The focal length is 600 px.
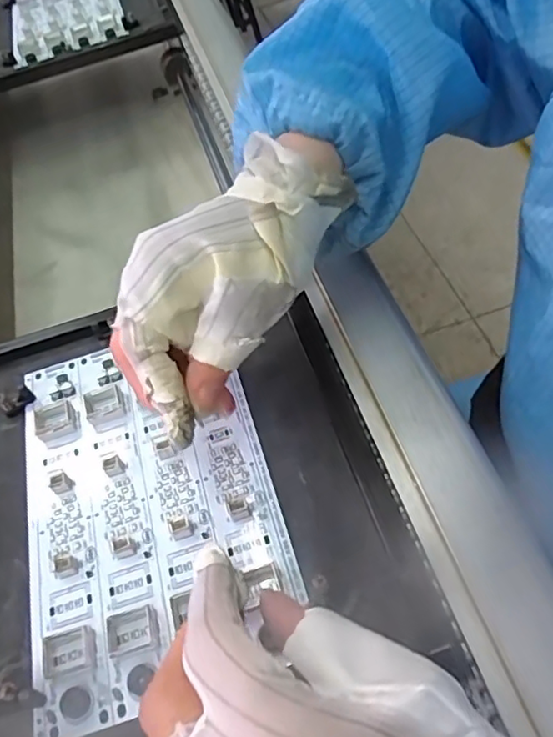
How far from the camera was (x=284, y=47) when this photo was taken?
30.6 centimetres

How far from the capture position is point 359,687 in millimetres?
174

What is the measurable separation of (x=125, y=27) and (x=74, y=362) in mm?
450

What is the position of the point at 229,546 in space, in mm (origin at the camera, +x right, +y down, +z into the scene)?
(-24, 87, 294)

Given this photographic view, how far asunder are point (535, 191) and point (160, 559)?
0.841 feet

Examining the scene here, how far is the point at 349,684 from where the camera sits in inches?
6.95

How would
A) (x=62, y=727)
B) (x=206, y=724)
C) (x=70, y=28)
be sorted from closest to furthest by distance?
1. (x=206, y=724)
2. (x=62, y=727)
3. (x=70, y=28)

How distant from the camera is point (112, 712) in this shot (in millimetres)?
258

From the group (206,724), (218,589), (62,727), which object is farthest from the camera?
(62,727)

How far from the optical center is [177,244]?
26.3 centimetres

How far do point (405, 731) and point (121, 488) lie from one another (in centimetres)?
20.1

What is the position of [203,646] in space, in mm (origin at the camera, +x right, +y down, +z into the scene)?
(-23, 85, 183)

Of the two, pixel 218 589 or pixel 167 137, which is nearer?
pixel 218 589

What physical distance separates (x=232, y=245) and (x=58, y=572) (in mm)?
184

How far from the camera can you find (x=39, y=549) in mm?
308

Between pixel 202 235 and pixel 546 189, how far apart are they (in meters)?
0.164

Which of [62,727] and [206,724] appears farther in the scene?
[62,727]

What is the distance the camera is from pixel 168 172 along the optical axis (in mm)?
667

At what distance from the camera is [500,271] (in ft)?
4.706

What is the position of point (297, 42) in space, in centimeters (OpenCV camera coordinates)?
(1.0, -16.6, 30.3)

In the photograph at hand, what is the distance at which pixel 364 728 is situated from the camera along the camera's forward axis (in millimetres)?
161

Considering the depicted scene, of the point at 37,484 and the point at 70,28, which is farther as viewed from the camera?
the point at 70,28

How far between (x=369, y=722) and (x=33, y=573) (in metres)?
0.203
